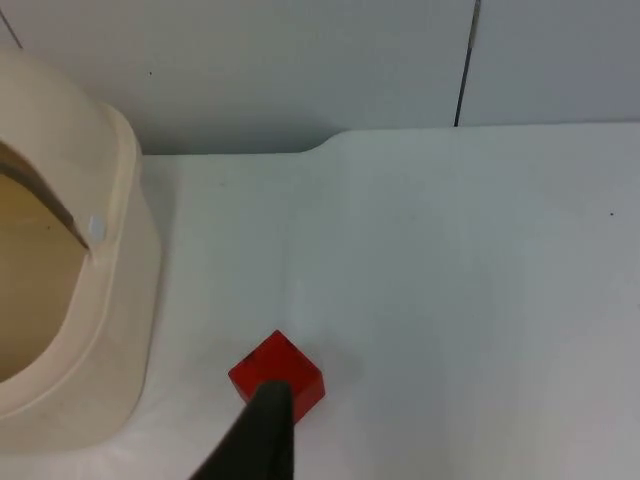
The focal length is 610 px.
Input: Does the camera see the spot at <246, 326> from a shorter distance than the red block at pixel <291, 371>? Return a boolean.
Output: False
